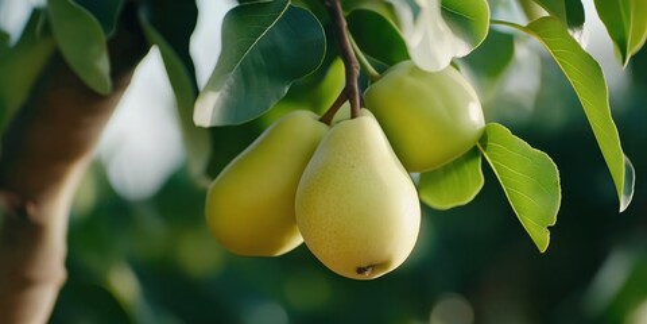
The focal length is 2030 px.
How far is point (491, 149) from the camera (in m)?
1.234
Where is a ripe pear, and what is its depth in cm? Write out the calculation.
Position in the image: (357, 201)
Endpoints: (348, 120), (367, 278)
Span in the image = √((367 - 348)² + (278 - 120)²) = 159 px
Real span ≈ 8.7 cm
Distance from the camera = focal length · real span / span in the image = 2030 · 8.7 / 159 = 111.1 cm
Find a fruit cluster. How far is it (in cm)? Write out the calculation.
Position in the image: (347, 174)
Endpoints: (220, 242), (479, 104)
Span in the image = √((479 - 220)² + (242 - 104)²) = 293 px
Real span ≈ 17.0 cm
Distance from the camera = focal length · real span / span in the image = 2030 · 17.0 / 293 = 117.8 cm
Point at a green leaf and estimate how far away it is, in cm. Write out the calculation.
Position in the image: (587, 96)
Endpoints: (547, 16), (632, 195)
Span in the image = √((632 - 547)² + (195 - 16)²) = 198 px
Real span ≈ 11.8 cm
Distance from the camera = focal length · real span / span in the image = 2030 · 11.8 / 198 = 121.0 cm
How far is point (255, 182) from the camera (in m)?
1.177
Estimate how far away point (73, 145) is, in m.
1.394
